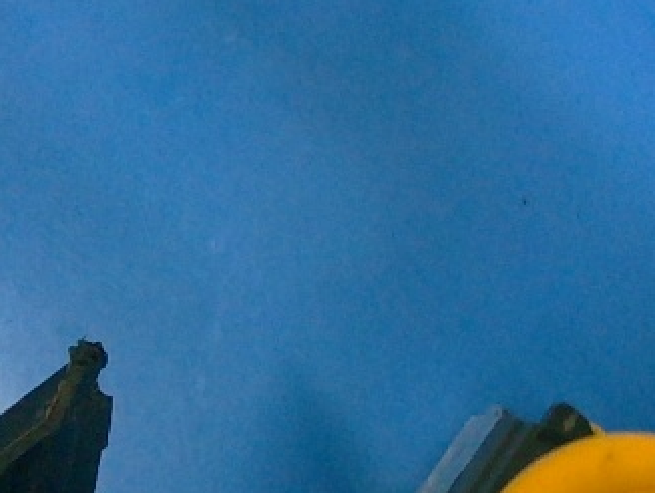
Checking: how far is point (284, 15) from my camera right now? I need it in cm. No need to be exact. 17 centimetres
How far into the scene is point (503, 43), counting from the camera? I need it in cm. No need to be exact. 17 centimetres
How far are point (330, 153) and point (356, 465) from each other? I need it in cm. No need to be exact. 6 centimetres
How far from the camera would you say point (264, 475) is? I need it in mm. 145 millimetres
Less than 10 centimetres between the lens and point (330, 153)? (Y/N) N
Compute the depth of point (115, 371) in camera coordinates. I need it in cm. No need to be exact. 15 centimetres
